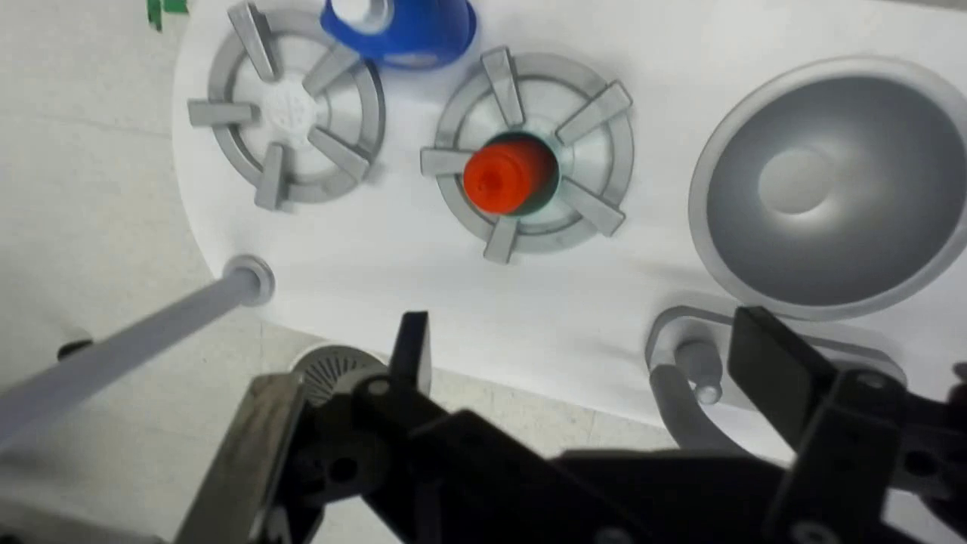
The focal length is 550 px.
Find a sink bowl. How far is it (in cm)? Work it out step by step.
Pixel: (827, 195)
Endpoints: (827, 60), (827, 319)
Span in the image = 319 - 60 = 259 px
Real span ≈ 16.5 cm
Distance = focal length × real span / span in the image = 550 × 16.5 / 259 = 35.0 cm
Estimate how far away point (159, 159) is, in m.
1.117
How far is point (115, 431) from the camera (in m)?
1.421
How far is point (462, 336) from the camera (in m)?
0.444
